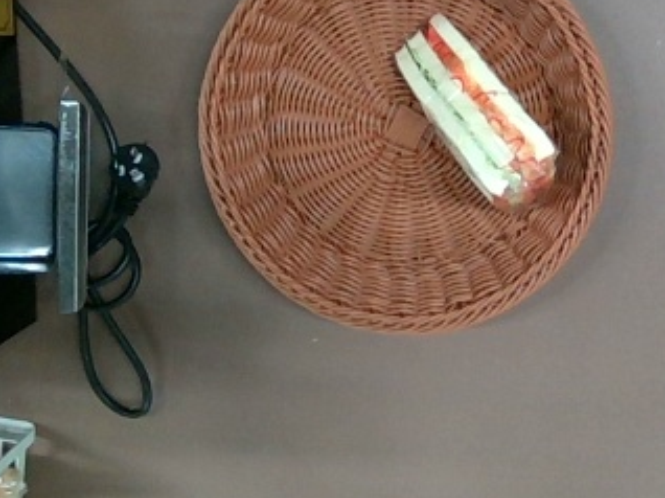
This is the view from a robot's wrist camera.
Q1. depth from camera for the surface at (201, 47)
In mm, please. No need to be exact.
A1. 634 mm.

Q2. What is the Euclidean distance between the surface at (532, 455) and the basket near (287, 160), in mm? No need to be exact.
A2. 314 mm.

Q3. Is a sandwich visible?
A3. Yes.

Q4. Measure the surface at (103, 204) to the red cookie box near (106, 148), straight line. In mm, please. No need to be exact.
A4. I can't find the red cookie box in this picture.

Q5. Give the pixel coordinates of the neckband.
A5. I'd need a view that shows the neckband, and this one doesn't.

